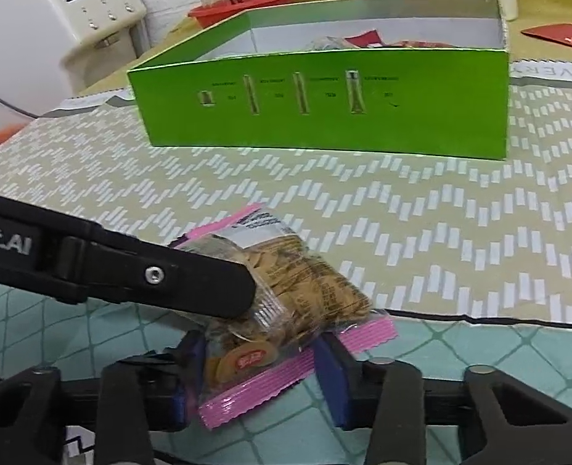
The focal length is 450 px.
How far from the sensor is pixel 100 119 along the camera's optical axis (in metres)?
0.483

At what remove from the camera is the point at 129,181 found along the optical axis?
0.327 metres

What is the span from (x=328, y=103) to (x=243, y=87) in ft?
0.200

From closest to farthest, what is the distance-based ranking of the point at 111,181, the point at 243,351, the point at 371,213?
the point at 243,351, the point at 371,213, the point at 111,181

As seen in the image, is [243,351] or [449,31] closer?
[243,351]

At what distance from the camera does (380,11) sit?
1.373ft

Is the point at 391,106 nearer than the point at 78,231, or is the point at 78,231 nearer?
the point at 78,231

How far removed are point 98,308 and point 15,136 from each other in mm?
433

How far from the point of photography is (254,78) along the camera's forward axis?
0.292 metres

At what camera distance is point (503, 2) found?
549 millimetres

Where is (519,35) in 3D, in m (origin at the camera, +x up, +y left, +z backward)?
(0.247, -0.299, -0.491)

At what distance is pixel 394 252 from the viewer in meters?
0.211

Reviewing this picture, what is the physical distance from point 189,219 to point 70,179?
157mm

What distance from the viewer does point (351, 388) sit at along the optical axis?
0.093m

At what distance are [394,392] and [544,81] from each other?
37.8 cm

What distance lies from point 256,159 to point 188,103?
70mm

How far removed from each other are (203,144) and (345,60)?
0.138 m

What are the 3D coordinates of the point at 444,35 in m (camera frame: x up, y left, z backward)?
(0.192, -0.157, -0.405)

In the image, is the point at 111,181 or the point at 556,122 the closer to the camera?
the point at 556,122

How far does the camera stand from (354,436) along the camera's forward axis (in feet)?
0.464

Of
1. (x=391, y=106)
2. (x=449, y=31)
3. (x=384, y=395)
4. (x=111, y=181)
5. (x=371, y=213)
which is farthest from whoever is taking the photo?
(x=449, y=31)

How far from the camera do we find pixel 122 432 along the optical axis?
0.065m

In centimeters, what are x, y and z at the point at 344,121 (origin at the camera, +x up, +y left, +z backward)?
(7.0, -3.8, -28.7)
